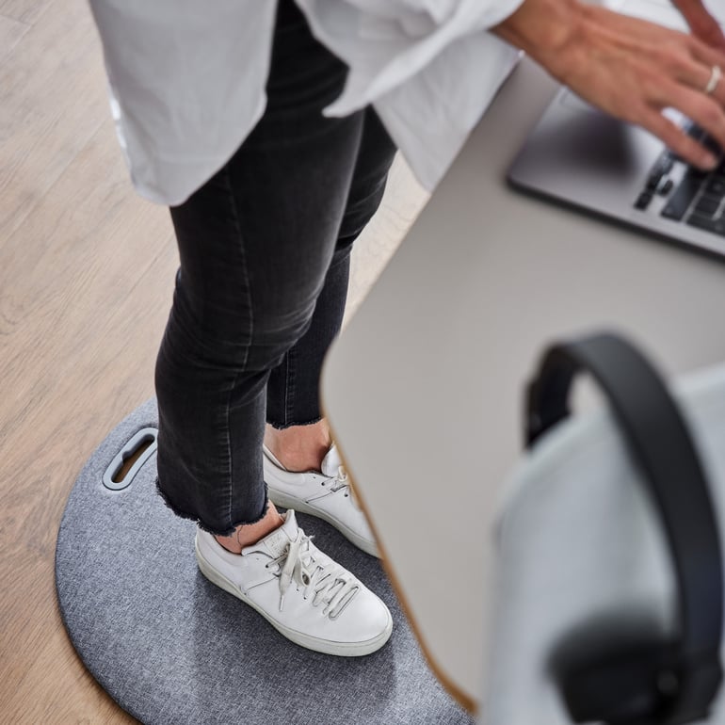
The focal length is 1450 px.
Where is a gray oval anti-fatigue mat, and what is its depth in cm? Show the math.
Position in the image: (208, 626)
Edges: (58, 539), (471, 722)
Span in the image = sqrt((471 - 58)^2 + (722 - 539)^2) = 452 px
Physical span: about 53.9 cm
Depth = focal length * physical span / span in the image = 1450 * 53.9 / 452 = 172.9 cm
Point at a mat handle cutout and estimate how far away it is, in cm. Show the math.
Position in the image: (130, 459)
Edges: (107, 488), (155, 428)
Span in the image = sqrt((155 - 107)^2 + (488 - 428)^2) = 77 px
Physical span: about 9.9 cm
Depth = focal length * physical span / span in the image = 1450 * 9.9 / 77 = 186.4 cm
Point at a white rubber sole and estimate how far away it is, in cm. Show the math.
Position in the image: (288, 630)
Edges: (200, 570), (371, 652)
Span in the image = sqrt((371 - 200)^2 + (652 - 570)^2) = 190 px
Physical span: about 22.5 cm
Depth = focal length * physical span / span in the image = 1450 * 22.5 / 190 = 171.7 cm
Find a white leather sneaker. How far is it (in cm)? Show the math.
Position in the image: (299, 590)
Edges: (198, 536), (388, 637)
Span in the image = sqrt((388 - 198)^2 + (637 - 536)^2) = 215 px
Physical span: about 25.6 cm
Depth = focal length * physical span / span in the image = 1450 * 25.6 / 215 = 172.7 cm
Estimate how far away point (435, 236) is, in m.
1.165
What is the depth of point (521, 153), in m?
1.209
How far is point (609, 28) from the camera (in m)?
1.169
